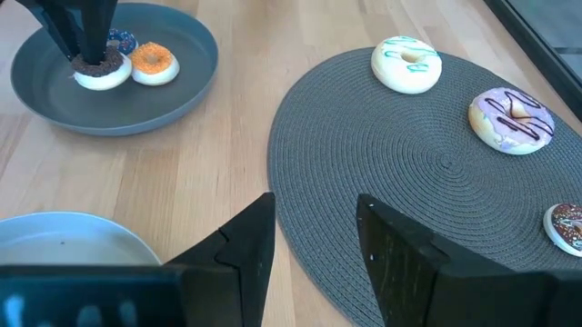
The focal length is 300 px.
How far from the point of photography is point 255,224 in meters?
0.078

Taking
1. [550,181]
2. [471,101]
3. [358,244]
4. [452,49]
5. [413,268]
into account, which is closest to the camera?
[413,268]

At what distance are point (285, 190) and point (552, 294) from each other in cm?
23.4

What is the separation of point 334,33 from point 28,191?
0.387 m

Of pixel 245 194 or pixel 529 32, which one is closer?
pixel 245 194

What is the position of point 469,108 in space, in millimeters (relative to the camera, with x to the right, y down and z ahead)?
(206, -65, 338)

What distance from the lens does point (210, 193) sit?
25.8 centimetres

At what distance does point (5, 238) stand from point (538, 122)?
0.492 metres

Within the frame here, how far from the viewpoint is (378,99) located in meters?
0.345

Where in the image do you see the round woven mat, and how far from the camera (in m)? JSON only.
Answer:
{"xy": [436, 173], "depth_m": 0.295}

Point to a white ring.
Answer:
(406, 64)

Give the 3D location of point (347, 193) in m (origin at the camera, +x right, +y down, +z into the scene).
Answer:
(0.051, 0.026, 0.272)

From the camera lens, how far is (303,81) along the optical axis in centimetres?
34.9

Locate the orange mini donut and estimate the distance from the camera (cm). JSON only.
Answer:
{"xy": [153, 62], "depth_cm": 31.1}

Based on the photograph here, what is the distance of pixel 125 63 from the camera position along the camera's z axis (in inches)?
10.95

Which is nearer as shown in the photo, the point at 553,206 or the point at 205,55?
the point at 553,206

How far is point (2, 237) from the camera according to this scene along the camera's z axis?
0.208 metres

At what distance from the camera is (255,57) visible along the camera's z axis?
36.5 centimetres

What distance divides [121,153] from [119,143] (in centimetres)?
1.2

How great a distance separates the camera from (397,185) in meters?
0.282
